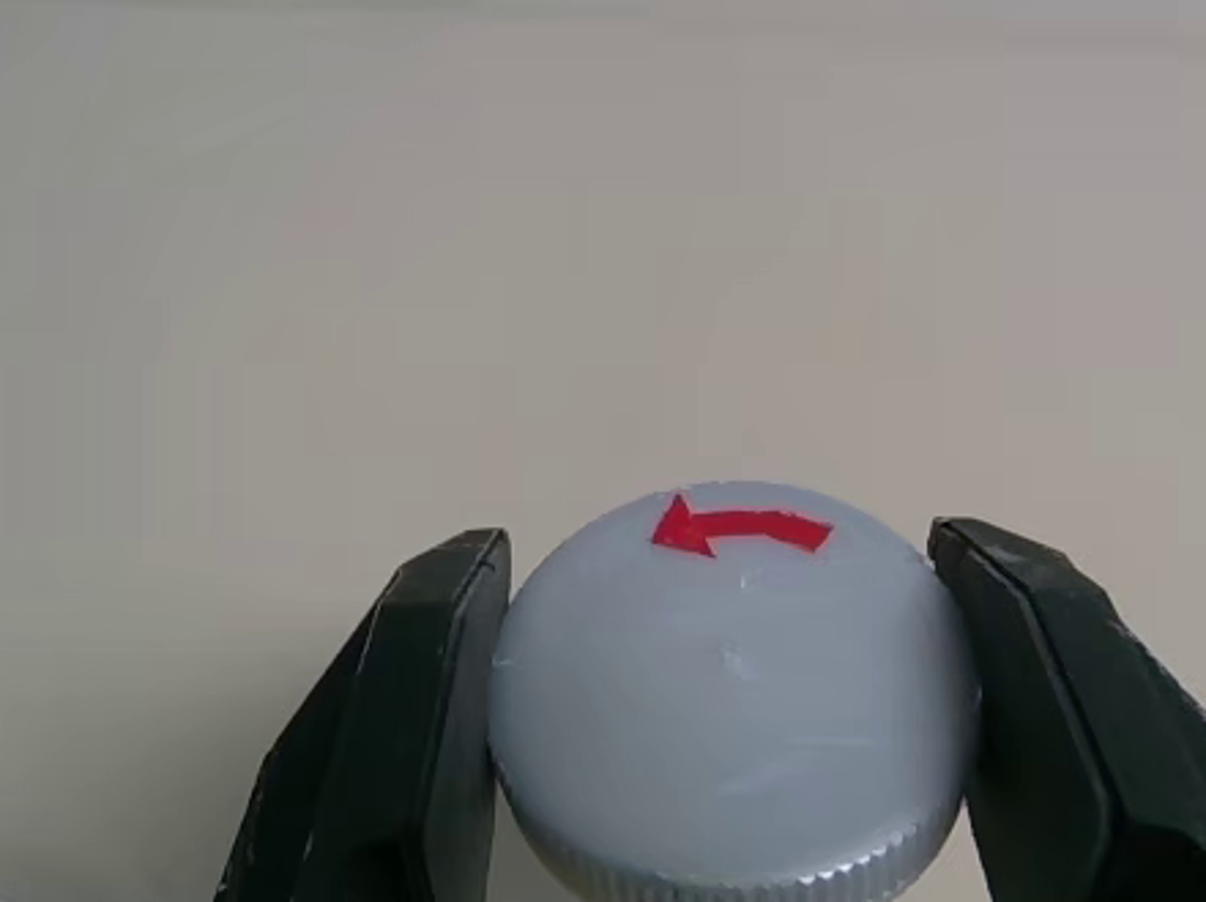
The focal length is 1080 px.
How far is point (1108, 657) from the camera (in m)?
0.093
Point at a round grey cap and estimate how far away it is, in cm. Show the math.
Pixel: (737, 720)
Edge pixels: (490, 713), (977, 713)
Size in pixels = 977 − 490 = 487 px
Real size ≈ 4.8 cm
Distance = focal length × real size / size in pixels = 1080 × 4.8 / 487 = 10.6 cm
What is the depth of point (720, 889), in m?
0.092
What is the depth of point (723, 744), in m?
0.100
